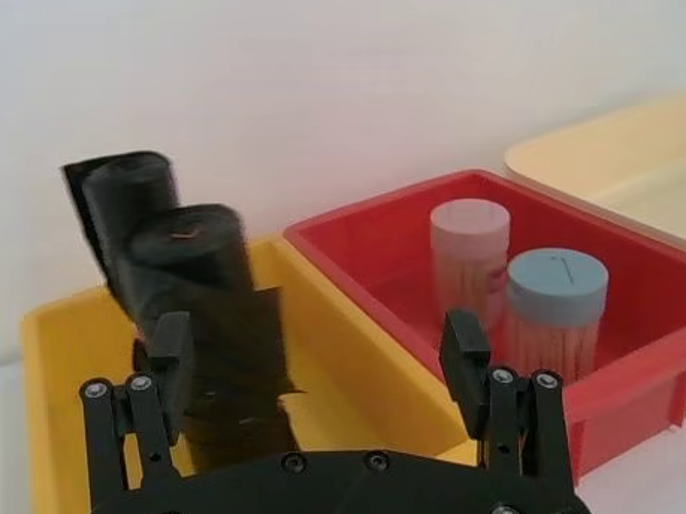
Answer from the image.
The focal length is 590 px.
the point at (126,102) observed depth (m):
0.39
the point at (254,12) observed depth (m):
0.42
the point at (637,501) observed depth (m):
0.30
the point at (32,135) observed depth (m):
0.37
the point at (123,20) observed depth (m):
0.37
the point at (574,27) observed depth (m):
0.61
the point at (387,99) camera distance (m):
0.51
distance from the point at (123,20) to the point at (32,135) (m):
0.10
